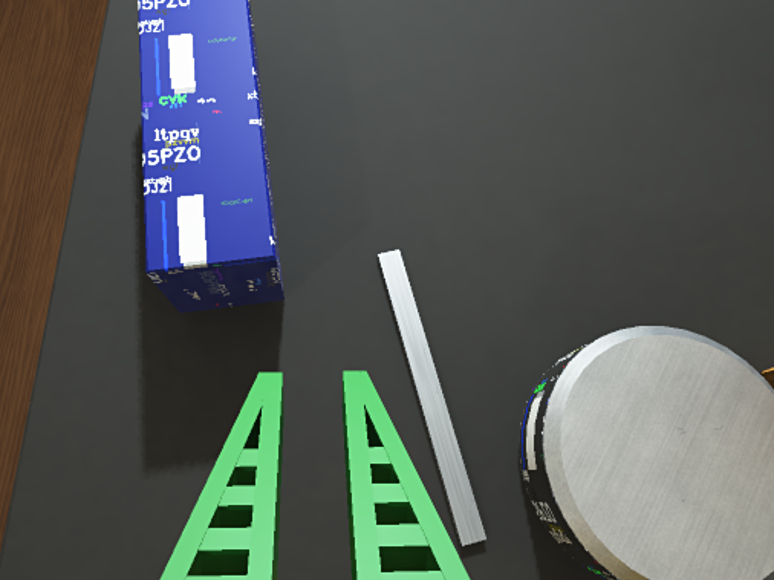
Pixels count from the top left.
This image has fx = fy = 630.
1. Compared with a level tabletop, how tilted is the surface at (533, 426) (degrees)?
90°
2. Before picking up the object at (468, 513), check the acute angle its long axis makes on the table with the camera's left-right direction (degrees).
75°
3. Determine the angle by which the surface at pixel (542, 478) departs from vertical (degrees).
1°
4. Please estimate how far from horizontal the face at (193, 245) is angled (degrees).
0°
